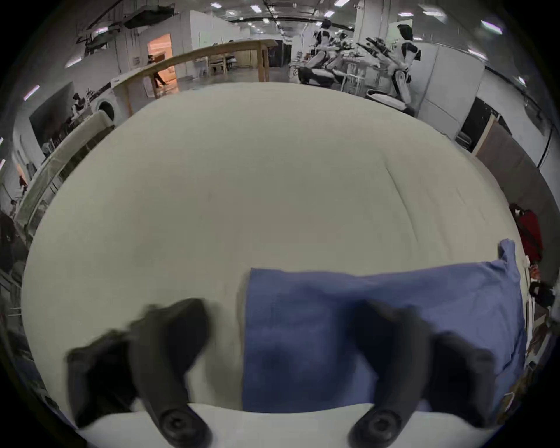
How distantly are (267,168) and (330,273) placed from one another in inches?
5.08

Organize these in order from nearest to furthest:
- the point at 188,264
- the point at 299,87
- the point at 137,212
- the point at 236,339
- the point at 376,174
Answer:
the point at 236,339 → the point at 188,264 → the point at 137,212 → the point at 376,174 → the point at 299,87

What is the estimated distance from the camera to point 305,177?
17.3 cm

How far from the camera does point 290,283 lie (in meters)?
0.109

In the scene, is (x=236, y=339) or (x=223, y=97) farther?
(x=223, y=97)

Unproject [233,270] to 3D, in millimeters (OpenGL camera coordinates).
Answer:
(-34, -33, -114)

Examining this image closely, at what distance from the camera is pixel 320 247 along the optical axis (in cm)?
12.7

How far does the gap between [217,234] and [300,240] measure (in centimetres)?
6.8

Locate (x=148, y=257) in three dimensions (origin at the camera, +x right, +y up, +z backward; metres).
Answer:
(-0.114, -0.029, -0.113)

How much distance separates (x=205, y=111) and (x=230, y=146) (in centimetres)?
22.8

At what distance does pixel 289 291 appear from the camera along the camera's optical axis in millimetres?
105

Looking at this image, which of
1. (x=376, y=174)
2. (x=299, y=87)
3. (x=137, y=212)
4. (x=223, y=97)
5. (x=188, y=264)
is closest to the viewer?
(x=188, y=264)

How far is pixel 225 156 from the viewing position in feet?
0.635

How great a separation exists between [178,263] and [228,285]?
0.153 ft

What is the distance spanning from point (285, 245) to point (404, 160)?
26.6cm

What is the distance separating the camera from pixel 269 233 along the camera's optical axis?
13.2 cm

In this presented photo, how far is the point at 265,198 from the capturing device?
0.502 ft

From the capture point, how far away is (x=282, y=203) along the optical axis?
0.151m

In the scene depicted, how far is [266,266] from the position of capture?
0.117m

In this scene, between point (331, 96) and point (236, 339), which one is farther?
point (331, 96)

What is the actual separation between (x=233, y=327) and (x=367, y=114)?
0.543 metres

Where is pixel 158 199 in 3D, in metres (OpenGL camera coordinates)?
(-0.135, 0.028, -0.151)

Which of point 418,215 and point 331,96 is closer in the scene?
point 418,215
